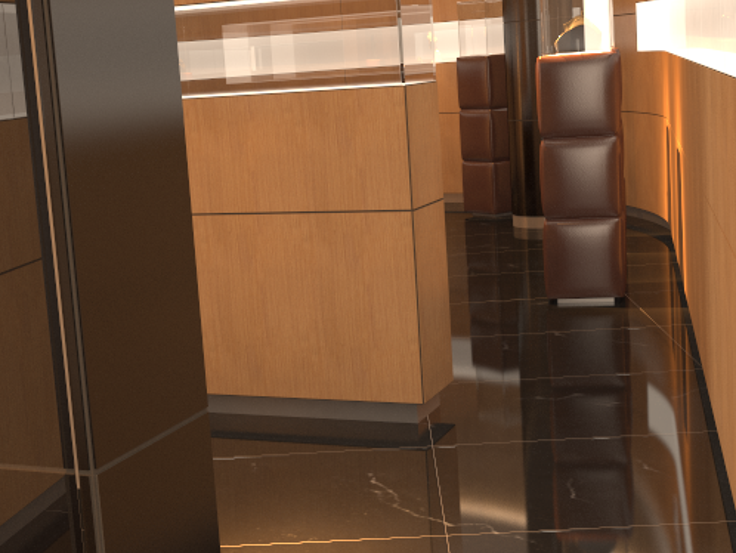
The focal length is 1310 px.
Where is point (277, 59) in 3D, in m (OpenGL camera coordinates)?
(-0.39, 0.92, -5.56)

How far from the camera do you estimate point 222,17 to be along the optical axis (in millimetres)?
5621

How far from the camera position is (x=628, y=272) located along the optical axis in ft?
29.5

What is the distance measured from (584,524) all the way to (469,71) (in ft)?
27.2

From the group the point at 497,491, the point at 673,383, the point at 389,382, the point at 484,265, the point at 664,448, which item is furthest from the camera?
the point at 484,265

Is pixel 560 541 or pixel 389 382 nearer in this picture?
pixel 560 541

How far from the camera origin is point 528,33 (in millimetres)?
11130

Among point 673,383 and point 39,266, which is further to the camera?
point 673,383

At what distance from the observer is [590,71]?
306 inches

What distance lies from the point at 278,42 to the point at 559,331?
2.61 metres

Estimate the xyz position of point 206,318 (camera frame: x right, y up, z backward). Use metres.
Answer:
(-0.73, -0.19, -5.91)

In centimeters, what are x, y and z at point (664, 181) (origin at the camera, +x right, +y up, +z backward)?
(237, 76, -1062)

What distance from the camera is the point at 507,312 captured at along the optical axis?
7.91 meters

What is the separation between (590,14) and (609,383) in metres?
2.59

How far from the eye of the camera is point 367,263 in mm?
5574

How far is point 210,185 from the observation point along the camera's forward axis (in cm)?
578

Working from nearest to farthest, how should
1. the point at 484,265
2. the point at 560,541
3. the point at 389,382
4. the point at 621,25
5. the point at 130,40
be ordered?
1. the point at 130,40
2. the point at 560,541
3. the point at 389,382
4. the point at 484,265
5. the point at 621,25

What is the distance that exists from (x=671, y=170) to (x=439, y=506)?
5.34 meters

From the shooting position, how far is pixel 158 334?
2.34 meters

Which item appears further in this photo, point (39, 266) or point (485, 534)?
point (485, 534)

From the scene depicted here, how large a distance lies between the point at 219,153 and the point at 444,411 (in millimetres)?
1515

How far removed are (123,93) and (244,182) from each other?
349cm

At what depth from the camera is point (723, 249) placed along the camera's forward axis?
14.2ft
